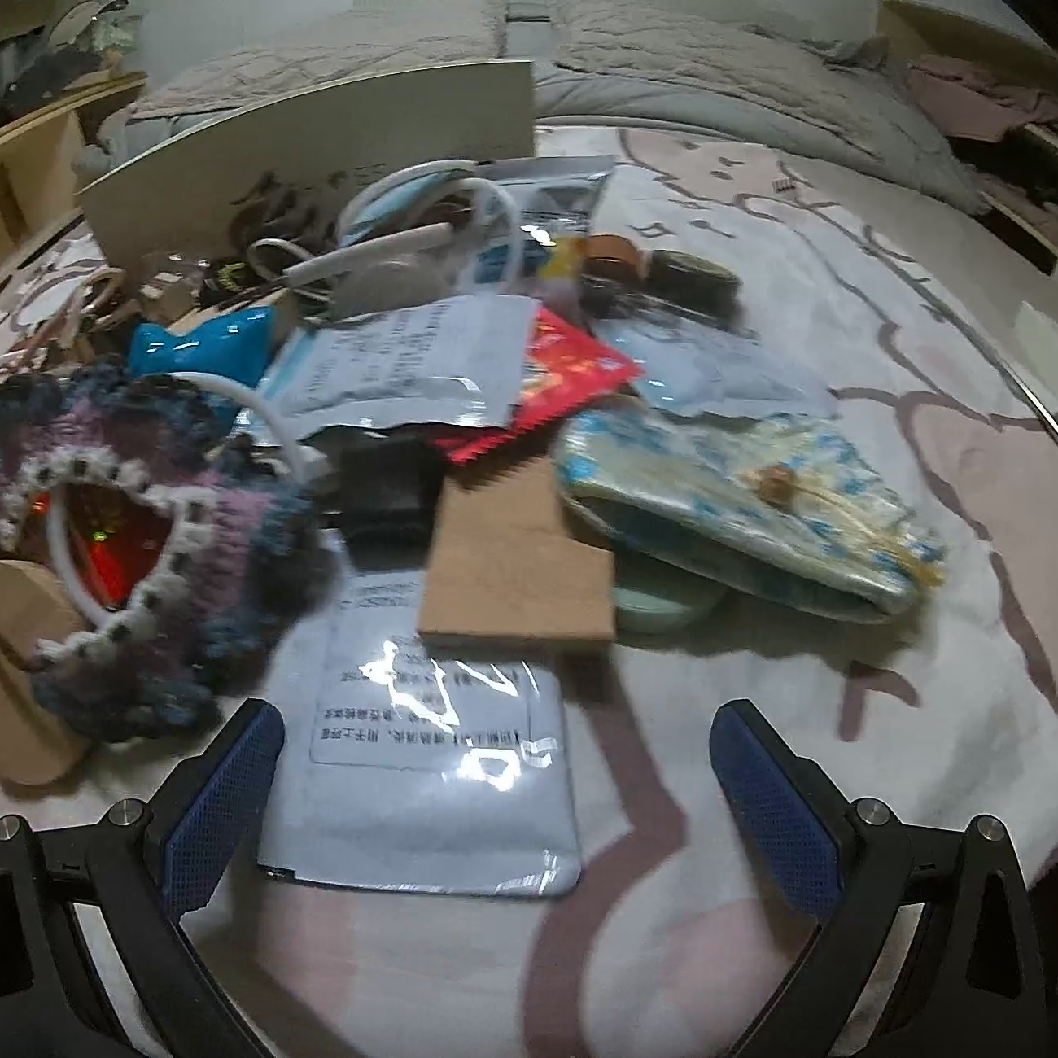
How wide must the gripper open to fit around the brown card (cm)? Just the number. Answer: 4.2
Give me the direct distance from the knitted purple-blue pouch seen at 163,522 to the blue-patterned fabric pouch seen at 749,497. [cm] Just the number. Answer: 15.1
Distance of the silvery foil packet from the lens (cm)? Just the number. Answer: 9.8
